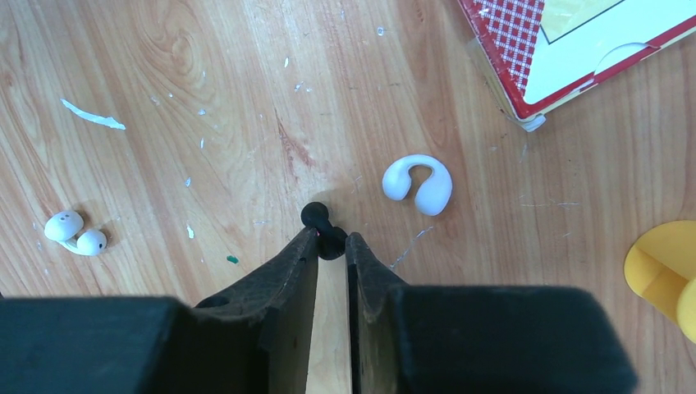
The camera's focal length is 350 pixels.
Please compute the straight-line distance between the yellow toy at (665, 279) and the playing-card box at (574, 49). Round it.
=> 9 centimetres.
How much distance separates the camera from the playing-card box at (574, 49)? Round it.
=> 11 centimetres.
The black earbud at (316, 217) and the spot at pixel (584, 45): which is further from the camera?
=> The black earbud at (316, 217).
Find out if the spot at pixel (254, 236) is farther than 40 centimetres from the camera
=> No.
